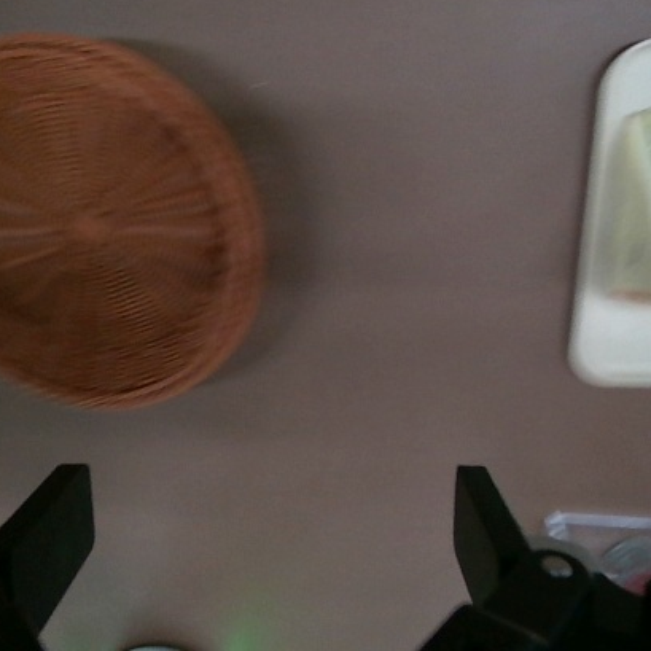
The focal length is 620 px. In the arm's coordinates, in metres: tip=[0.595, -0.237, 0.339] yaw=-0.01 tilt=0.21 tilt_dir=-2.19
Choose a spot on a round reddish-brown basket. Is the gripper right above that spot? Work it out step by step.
Round reddish-brown basket: at (81, 229)
Going straight down, the gripper lands at: (357, 203)
Offset right in the image ≈ -0.226 m
Offset up in the image ≈ -0.024 m
Image right, in the arm's axes = (cos(yaw), sin(yaw)) = (cos(-0.01), sin(-0.01)) = (1.000, -0.010)
Image up, in the arm's axes = (-sin(yaw), cos(yaw)) = (0.010, 1.000)
Move = offset right × image right + offset up × image up = -0.226 × (1.000, -0.010) + (-0.024) × (0.010, 1.000) = (-0.226, -0.022) m
Goal = tip + move = (0.595, -0.237) + (-0.226, -0.022) = (0.369, -0.259) m
Length of the move = √((-0.226)² + (-0.022)²) = 0.227 m
Lined up (within 0.02 m)? 0.227 ≥ 0.02, so no
